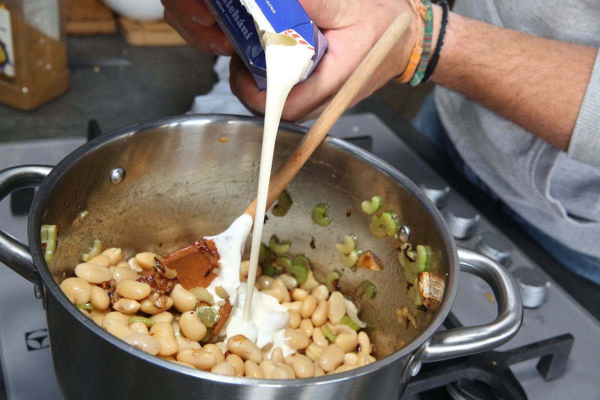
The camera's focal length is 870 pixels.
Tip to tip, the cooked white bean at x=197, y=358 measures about 2.2cm.
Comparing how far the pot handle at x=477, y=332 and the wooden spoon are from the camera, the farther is the wooden spoon.
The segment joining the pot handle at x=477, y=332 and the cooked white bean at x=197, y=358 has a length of 15.2cm.
